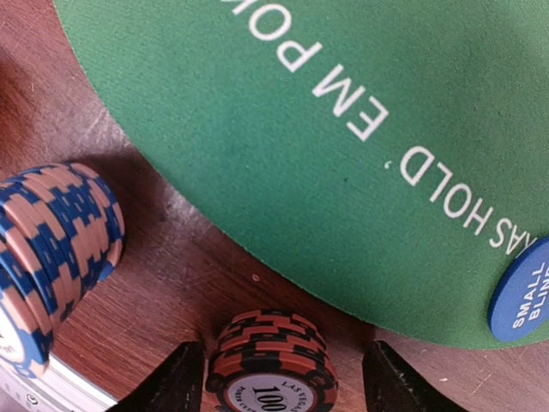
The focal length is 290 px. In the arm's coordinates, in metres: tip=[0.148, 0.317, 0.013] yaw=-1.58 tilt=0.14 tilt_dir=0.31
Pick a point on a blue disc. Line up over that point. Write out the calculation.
Blue disc: at (517, 311)
Spot straight below the gripper: (283, 360)
Offset right in the picture: about 0.094 m
Offset up in the picture: about 0.012 m
Picture right, in the arm's axes = (cos(yaw), sin(yaw)) = (cos(-1.58), sin(-1.58)) = (-0.009, -1.000)
Picture up, in the arm's axes = (-sin(yaw), cos(yaw)) = (1.000, -0.009)
Move = offset right * picture right + offset up * picture up = 0.094 * (-0.009, -1.000) + 0.012 * (1.000, -0.009) = (0.011, -0.094) m
Target = tip + move = (0.148, 0.317) + (0.011, -0.094) = (0.159, 0.223) m
Length of the move = sqrt(0.011^2 + (-0.094)^2) = 0.095 m
Lined up to begin with (within 0.02 m)? 0.095 >= 0.02, so no
